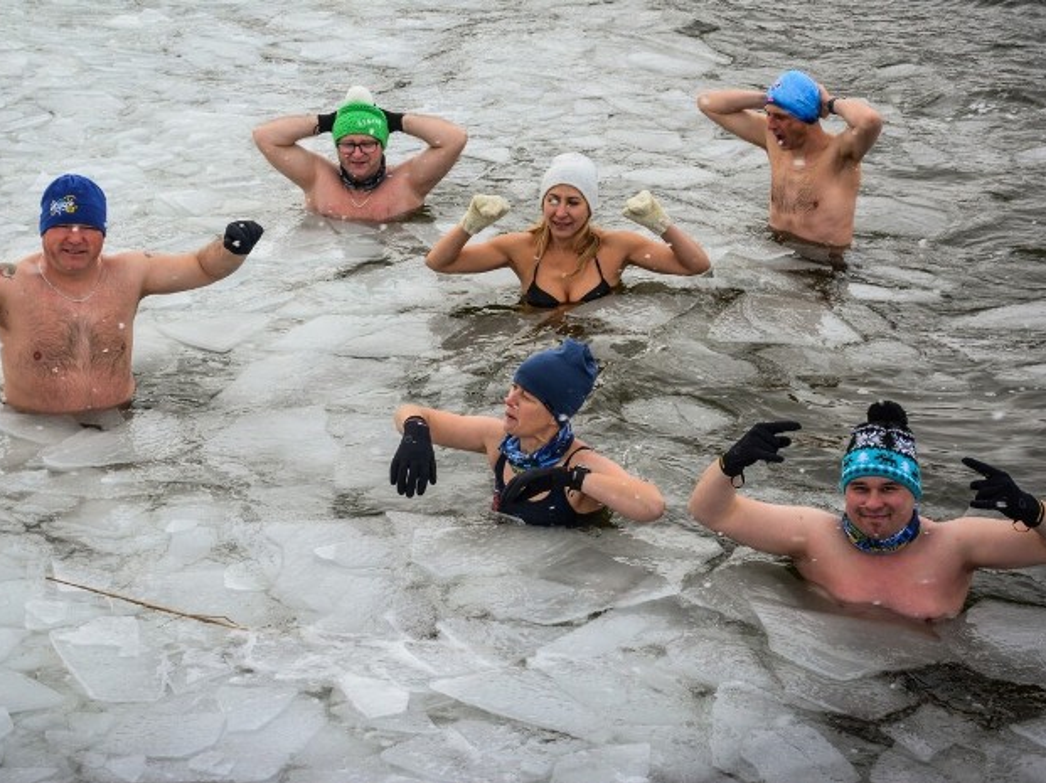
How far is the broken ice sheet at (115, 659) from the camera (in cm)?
469.1
